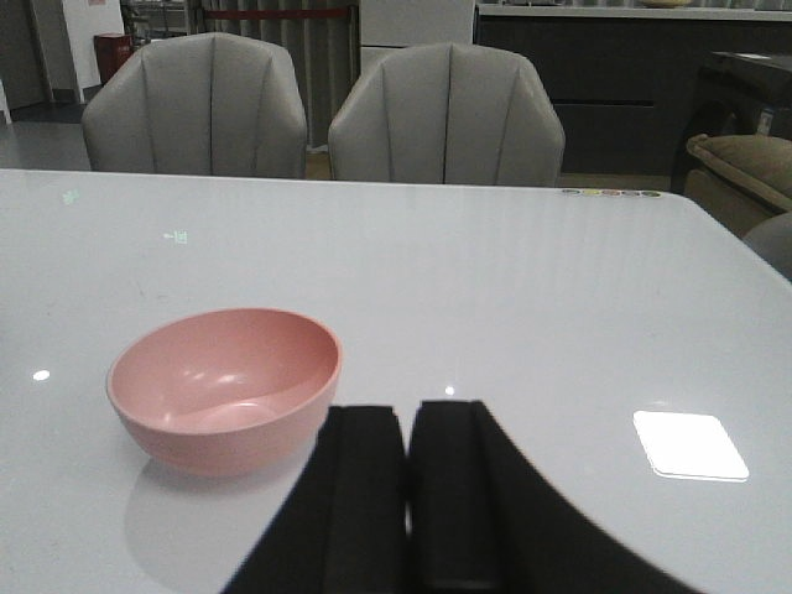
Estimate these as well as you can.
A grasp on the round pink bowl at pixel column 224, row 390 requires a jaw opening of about 12 cm.
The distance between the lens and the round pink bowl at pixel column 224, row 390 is 41 cm.
